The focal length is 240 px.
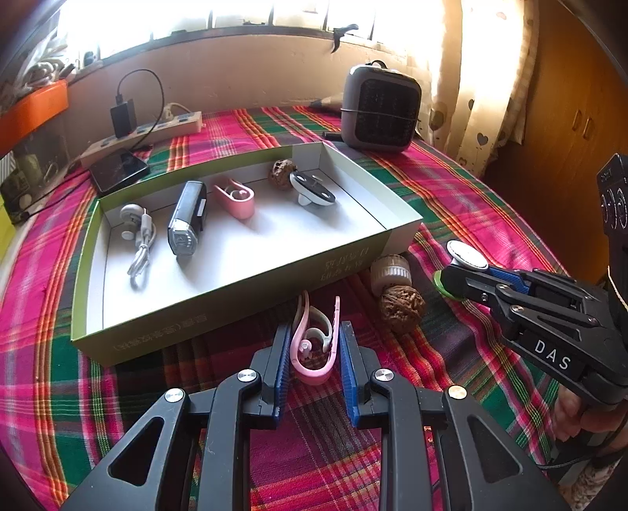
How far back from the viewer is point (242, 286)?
0.113 m

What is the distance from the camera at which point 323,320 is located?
0.405 ft

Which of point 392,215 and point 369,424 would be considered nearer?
point 369,424

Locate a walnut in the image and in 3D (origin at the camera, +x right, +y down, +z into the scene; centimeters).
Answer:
(281, 171), at (-2.9, -8.7, 20.6)

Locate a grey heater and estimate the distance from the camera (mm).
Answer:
(381, 108), 273 mm

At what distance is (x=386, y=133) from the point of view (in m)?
0.302

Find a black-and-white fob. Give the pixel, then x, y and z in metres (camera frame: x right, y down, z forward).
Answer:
(312,189), at (-0.001, -0.064, 0.193)

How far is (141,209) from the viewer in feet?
0.533

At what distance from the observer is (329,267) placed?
141 mm

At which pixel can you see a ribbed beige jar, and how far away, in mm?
(391, 271), 142 mm

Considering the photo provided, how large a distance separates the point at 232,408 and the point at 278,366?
2.6cm

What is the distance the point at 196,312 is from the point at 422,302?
0.414 ft

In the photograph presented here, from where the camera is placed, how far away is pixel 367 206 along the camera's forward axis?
214mm

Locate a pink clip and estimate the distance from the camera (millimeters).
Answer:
[312, 354], 116 millimeters

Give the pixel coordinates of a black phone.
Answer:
[120, 171]

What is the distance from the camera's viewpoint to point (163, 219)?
0.184 metres

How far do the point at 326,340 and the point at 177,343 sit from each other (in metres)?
0.087

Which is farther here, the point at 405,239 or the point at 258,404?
the point at 405,239

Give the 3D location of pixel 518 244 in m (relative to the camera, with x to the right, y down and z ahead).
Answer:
(0.268, -0.030, 0.233)

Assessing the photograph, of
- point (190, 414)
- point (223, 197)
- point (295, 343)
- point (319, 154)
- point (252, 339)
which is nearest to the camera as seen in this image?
point (190, 414)

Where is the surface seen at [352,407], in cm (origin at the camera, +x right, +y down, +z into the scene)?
(1.3, 4.6, 6.9)

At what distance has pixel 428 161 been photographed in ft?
1.144

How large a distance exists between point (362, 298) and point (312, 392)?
69 mm
